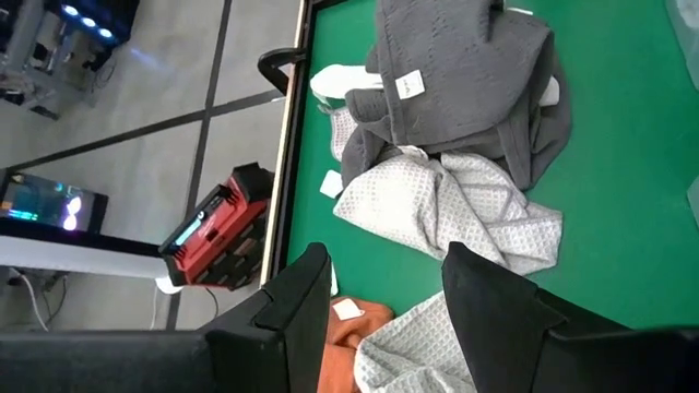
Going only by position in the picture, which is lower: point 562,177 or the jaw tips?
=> the jaw tips
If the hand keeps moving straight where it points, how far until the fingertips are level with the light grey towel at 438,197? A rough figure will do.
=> 28 cm
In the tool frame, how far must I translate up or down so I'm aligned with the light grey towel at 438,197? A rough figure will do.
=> down by 8 cm
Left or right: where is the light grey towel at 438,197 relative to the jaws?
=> right
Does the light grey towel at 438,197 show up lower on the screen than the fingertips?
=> no
